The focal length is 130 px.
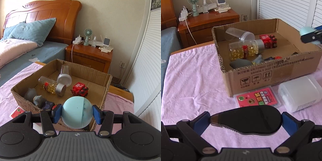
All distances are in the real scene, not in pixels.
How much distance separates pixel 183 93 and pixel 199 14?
93.8 centimetres

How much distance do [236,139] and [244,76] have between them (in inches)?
4.69

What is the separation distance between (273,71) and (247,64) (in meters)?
0.057

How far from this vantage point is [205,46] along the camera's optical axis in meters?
0.431

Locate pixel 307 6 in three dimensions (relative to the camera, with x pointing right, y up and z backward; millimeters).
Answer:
(401, 463, -605)

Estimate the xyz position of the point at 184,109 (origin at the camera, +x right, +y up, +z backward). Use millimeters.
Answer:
(-127, -64, -257)

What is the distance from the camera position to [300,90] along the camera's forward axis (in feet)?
0.749

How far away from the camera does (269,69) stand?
24.6 centimetres

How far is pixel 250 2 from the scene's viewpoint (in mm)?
1186

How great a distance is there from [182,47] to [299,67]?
0.902 m

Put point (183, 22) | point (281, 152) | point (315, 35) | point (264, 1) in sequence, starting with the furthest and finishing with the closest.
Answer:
point (264, 1) → point (183, 22) → point (315, 35) → point (281, 152)

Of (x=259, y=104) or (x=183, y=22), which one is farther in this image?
(x=183, y=22)

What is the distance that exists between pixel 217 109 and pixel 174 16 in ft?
3.197

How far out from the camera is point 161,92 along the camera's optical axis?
40.3 cm

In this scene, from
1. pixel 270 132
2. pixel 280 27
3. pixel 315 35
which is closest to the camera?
pixel 270 132

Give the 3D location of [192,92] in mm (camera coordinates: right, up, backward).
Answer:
(-118, -28, -289)

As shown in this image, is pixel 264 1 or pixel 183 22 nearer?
pixel 183 22

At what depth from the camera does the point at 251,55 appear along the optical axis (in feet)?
1.083

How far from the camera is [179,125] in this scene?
84mm

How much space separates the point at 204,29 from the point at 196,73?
0.639 meters

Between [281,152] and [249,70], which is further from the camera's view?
[249,70]

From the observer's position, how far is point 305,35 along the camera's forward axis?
0.648 feet

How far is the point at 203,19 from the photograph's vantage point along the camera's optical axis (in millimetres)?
834
